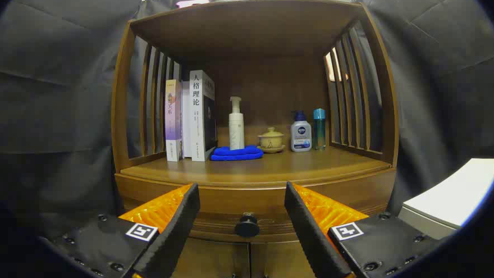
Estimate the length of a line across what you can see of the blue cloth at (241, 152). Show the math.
Actual size ≈ 12.7 cm
Endpoints: (212, 154), (262, 152)
Size in the image = sqrt((262 - 212)^2 + (154 - 152)^2) = 50 px
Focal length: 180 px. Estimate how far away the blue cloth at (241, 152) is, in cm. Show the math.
Depth = focal length * actual size / size in the image = 180 * 12.7 / 50 = 45.7 cm
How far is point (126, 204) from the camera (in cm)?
26.8
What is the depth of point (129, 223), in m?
0.062
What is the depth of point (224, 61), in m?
0.648
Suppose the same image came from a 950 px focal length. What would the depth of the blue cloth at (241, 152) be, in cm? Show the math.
Depth = focal length * actual size / size in the image = 950 * 12.7 / 50 = 241.3 cm
